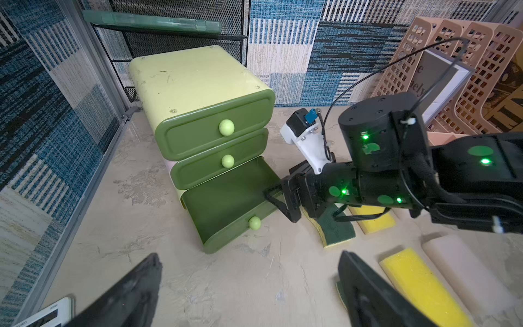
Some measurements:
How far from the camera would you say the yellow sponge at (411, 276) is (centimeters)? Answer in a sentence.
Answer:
Looking through the camera, the yellow sponge at (411, 276) is about 32.2 centimeters away.
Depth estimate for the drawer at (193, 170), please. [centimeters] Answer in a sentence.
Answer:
The estimated depth of the drawer at (193, 170) from the camera is 31.0 centimeters.
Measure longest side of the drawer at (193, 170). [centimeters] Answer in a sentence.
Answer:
The overall length of the drawer at (193, 170) works out to 18.9 centimeters.
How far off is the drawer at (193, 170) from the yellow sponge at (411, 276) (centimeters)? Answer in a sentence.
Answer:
The distance from the yellow sponge at (411, 276) to the drawer at (193, 170) is 41.9 centimeters.
